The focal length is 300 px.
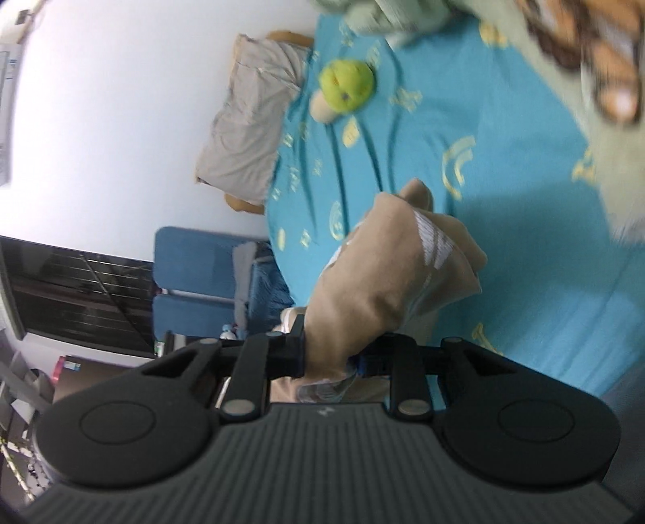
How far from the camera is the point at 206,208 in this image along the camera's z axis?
1422 millimetres

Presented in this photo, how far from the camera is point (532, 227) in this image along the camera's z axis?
0.220 meters

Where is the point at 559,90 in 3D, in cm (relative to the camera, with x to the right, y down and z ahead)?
(20.2, -14.0, 17.5)

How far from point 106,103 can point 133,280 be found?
106.7cm

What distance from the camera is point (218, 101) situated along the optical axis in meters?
1.169

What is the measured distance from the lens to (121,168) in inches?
46.23

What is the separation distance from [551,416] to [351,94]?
0.619 m

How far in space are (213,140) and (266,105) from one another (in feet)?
0.930

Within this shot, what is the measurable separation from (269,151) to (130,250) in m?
0.996

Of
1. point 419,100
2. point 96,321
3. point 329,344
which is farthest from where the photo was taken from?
point 96,321

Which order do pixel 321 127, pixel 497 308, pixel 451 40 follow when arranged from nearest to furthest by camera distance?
1. pixel 497 308
2. pixel 451 40
3. pixel 321 127

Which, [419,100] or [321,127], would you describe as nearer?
[419,100]

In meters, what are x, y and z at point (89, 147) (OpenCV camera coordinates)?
(-1.176, -0.505, 1.059)

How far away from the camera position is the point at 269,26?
1.048m

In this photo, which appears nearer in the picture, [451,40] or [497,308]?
[497,308]

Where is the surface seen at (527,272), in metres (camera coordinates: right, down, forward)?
(0.173, 0.019, 0.218)

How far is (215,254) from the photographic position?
4.980 feet

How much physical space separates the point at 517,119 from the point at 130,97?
4.830 feet

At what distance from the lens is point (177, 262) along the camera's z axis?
57.90 inches

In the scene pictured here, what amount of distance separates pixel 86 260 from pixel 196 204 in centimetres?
86.9

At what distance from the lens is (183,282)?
151.8 centimetres

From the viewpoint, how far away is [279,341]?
0.096m

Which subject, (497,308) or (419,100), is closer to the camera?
(497,308)
